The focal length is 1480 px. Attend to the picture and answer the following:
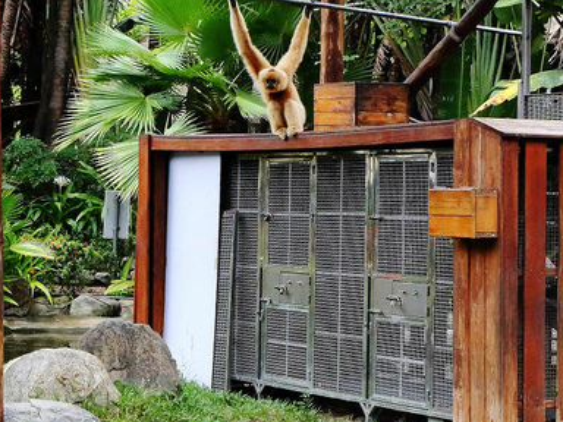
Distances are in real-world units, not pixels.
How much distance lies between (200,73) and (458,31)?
6.85m

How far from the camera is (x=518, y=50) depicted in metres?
20.0

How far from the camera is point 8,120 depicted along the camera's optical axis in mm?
25297

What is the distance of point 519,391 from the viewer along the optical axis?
8657 mm

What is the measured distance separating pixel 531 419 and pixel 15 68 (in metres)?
18.6

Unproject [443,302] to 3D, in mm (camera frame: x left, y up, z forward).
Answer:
(-1002, -567, 9363)

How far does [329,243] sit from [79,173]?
13100 mm

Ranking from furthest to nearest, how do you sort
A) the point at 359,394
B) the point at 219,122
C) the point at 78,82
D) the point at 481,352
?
1. the point at 78,82
2. the point at 219,122
3. the point at 359,394
4. the point at 481,352

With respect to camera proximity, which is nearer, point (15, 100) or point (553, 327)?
point (553, 327)

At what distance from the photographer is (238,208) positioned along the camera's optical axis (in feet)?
38.0

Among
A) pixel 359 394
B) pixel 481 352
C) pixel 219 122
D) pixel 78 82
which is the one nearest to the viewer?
pixel 481 352

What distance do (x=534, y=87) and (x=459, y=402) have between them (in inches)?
380

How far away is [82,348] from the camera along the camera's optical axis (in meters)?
10.8

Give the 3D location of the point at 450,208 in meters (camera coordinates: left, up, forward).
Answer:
(-0.96, 0.01, 8.58)

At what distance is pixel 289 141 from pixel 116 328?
1848 mm

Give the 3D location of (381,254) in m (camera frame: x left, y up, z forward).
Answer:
(-0.67, -0.29, 10.00)

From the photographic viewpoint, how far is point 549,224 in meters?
8.96

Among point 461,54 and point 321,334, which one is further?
point 461,54

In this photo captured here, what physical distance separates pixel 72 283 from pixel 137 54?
13.5 feet

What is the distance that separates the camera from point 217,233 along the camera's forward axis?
38.4 ft

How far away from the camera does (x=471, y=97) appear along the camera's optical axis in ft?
66.0

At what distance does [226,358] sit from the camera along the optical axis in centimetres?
1158

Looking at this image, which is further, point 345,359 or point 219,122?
point 219,122
